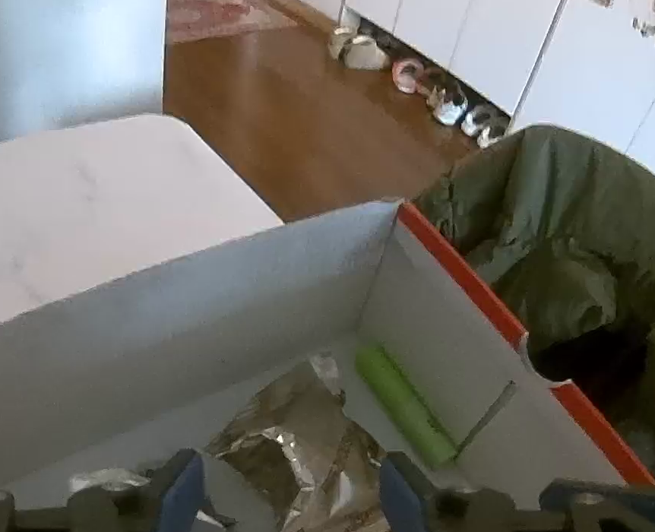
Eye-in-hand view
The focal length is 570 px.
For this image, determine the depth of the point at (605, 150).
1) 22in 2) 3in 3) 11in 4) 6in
1
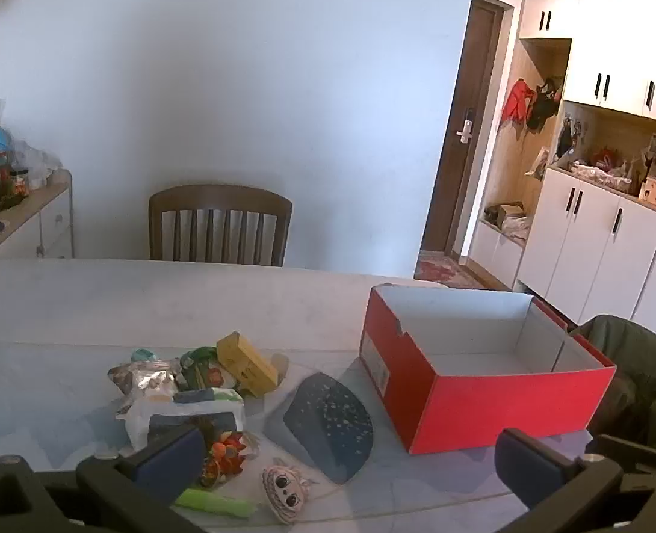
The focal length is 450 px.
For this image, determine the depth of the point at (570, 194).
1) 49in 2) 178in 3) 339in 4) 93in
4
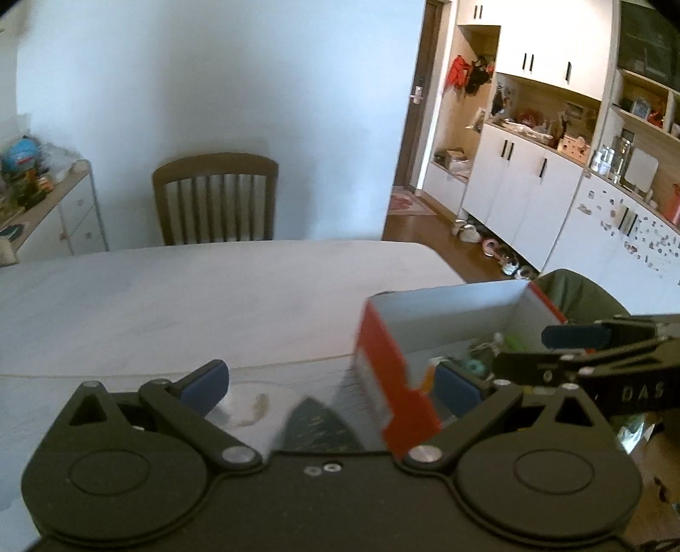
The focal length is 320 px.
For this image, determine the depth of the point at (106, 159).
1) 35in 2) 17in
1
